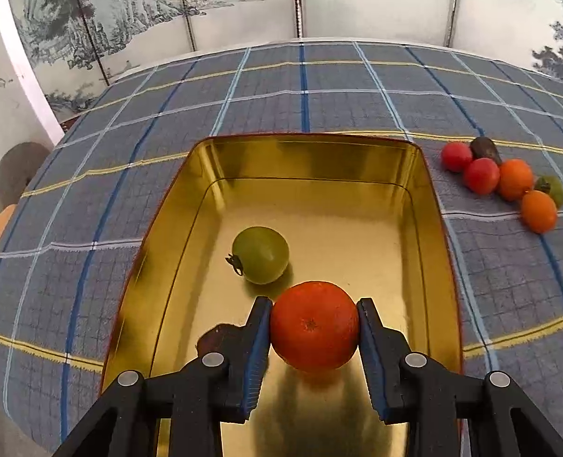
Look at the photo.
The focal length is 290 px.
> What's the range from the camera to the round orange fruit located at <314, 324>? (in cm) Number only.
10.4
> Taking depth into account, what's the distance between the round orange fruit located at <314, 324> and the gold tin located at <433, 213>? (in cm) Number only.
10.8
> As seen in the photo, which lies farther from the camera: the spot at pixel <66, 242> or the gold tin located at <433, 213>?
spot at pixel <66, 242>
